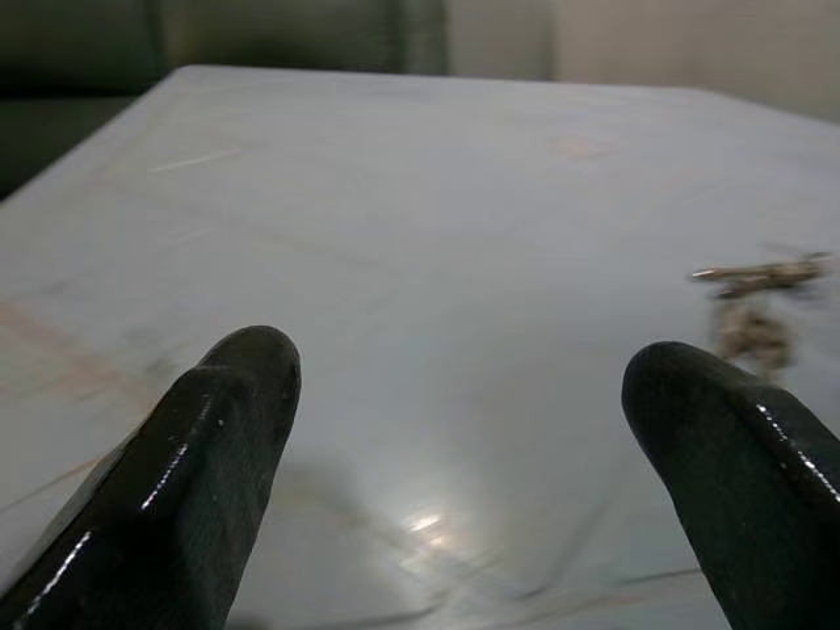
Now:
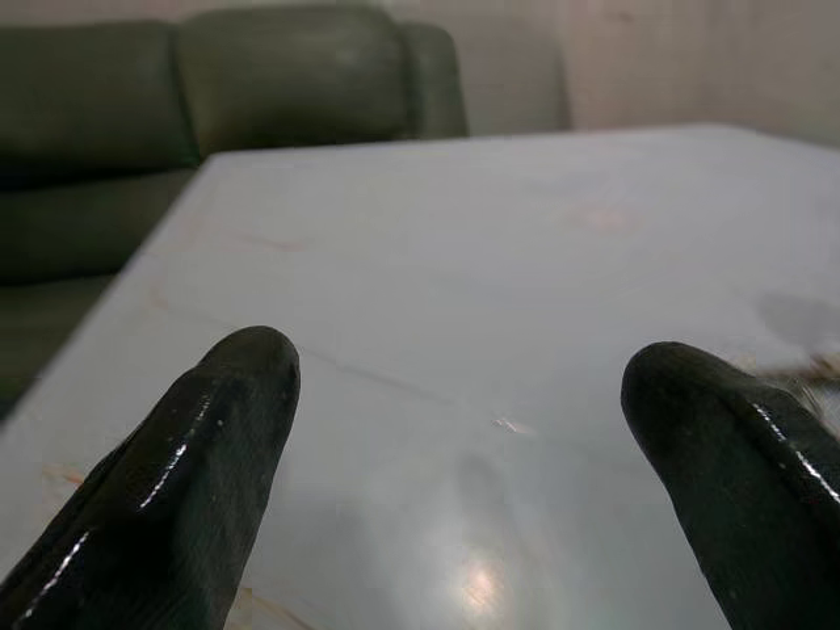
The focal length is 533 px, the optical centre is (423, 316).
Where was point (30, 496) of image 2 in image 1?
out of view
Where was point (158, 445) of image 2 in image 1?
on the gripper
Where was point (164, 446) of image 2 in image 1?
on the gripper
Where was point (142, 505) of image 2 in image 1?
on the gripper
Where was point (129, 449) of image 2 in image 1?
on the gripper
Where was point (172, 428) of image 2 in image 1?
on the gripper
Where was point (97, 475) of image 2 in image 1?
on the gripper
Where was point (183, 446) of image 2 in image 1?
on the gripper
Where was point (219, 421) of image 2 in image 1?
on the gripper
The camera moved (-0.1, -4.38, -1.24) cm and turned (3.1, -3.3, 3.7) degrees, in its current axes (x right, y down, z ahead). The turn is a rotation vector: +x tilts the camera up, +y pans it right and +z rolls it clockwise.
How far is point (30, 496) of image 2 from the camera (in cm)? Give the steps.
Match in image 1: out of view, so can't triangulate
Depth by eye ~ 20.0 cm
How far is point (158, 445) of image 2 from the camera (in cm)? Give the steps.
Match in image 1: it moves with the camera, so can't triangulate
Depth by eye ~ 6.3 cm
